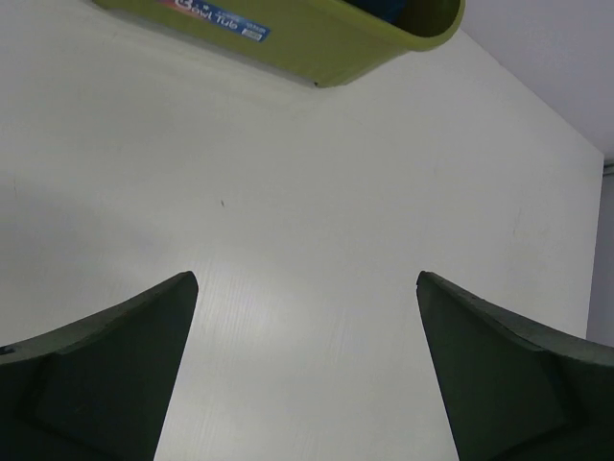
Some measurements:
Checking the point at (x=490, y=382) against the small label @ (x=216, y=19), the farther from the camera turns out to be the small label @ (x=216, y=19).
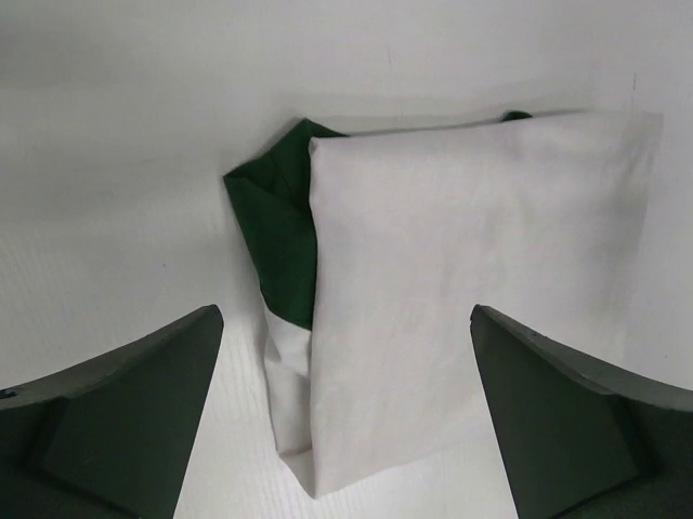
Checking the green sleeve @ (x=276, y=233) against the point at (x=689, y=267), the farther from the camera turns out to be the point at (x=689, y=267).
